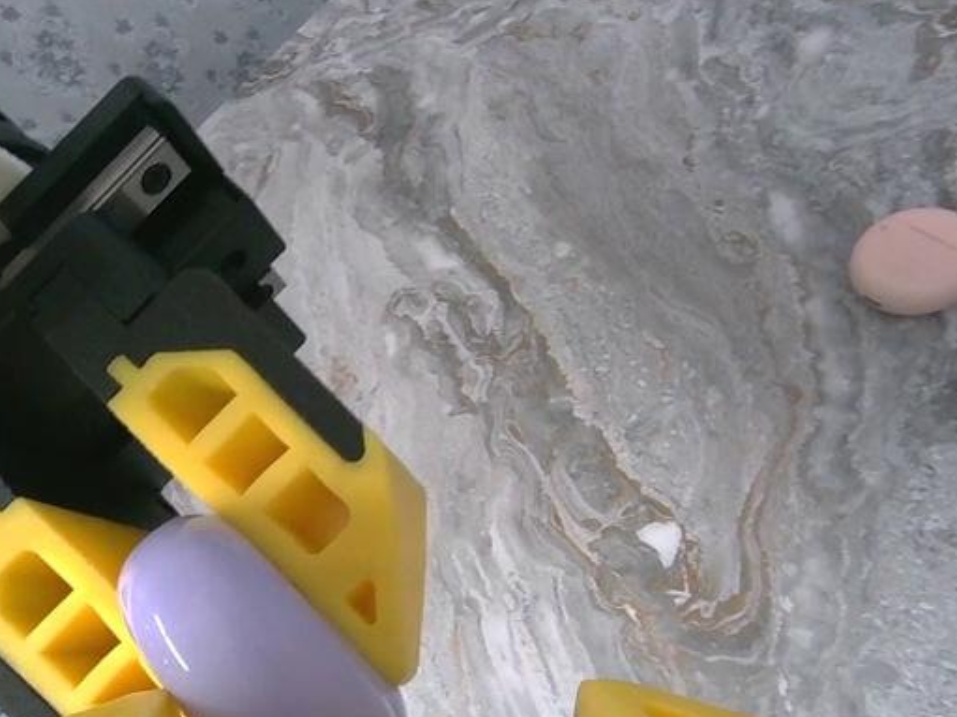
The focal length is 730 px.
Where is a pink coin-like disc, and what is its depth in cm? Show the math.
Pixel: (909, 261)
Edge pixels: (909, 210), (909, 315)
Size in the image = 315 - 210 = 105 px
Actual size ≈ 4.7 cm
Depth = focal length * actual size / size in the image = 730 * 4.7 / 105 = 32.7 cm
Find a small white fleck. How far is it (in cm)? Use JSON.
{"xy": [660, 541], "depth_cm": 34.4}
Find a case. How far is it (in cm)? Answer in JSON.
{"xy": [261, 669], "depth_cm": 8.5}
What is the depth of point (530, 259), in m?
0.432
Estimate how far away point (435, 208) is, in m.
0.479
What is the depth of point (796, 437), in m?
0.332
